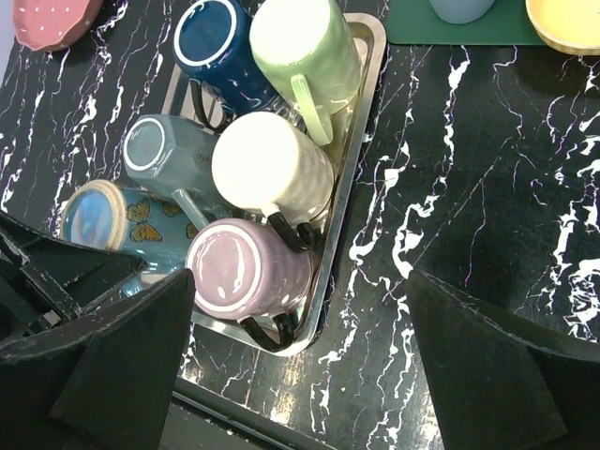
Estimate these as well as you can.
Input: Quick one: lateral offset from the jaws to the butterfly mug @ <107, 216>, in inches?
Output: It comes to 6.6 in to the left.
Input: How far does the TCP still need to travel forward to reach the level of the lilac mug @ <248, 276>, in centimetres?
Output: 7.6 cm more.
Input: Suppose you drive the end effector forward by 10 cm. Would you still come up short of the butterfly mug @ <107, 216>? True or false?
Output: true
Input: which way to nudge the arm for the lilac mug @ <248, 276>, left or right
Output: Easy: left.
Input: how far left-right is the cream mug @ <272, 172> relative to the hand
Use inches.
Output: About 0.9 in to the left.
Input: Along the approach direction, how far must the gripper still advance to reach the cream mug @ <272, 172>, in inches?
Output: The cream mug @ <272, 172>: 5.5 in.
